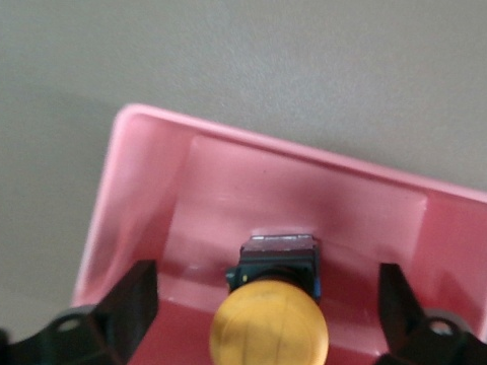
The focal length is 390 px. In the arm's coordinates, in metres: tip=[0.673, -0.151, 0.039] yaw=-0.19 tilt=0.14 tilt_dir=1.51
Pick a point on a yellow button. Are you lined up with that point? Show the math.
Yellow button: at (269, 329)
Going straight down, the gripper lands at: (271, 274)
Error right in the picture: about 0.002 m
Error up in the picture: about -0.005 m
Picture right, in the arm's axes = (cos(yaw), sin(yaw)) = (cos(-0.19), sin(-0.19)) = (0.982, -0.189)
Picture up, in the arm's axes = (-sin(yaw), cos(yaw)) = (0.189, 0.982)
Move = error right * picture right + error up * picture up = 0.002 * (0.982, -0.189) + (-0.005) * (0.189, 0.982) = (0.001, -0.005) m
Goal = tip + move = (0.673, -0.151) + (0.001, -0.005) = (0.674, -0.156) m
Distance to move = sqrt(0.001^2 + (-0.005)^2) = 0.005 m
Lined up (within 0.02 m)? 0.005 < 0.02, so yes
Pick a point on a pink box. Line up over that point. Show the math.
Pink box: at (478, 221)
Going straight down, the gripper lands at: (271, 274)
Error right in the picture: about 0.087 m
Error up in the picture: about 0.021 m
Picture right, in the arm's axes = (cos(yaw), sin(yaw)) = (cos(-0.19), sin(-0.19)) = (0.982, -0.189)
Picture up, in the arm's axes = (-sin(yaw), cos(yaw)) = (0.189, 0.982)
Move = error right * picture right + error up * picture up = 0.087 * (0.982, -0.189) + 0.021 * (0.189, 0.982) = (0.089, 0.004) m
Goal = tip + move = (0.673, -0.151) + (0.089, 0.004) = (0.762, -0.147) m
Distance to move = sqrt(0.089^2 + 0.004^2) = 0.089 m
Lined up before the move (within 0.02 m)? 0.089 >= 0.02, so no
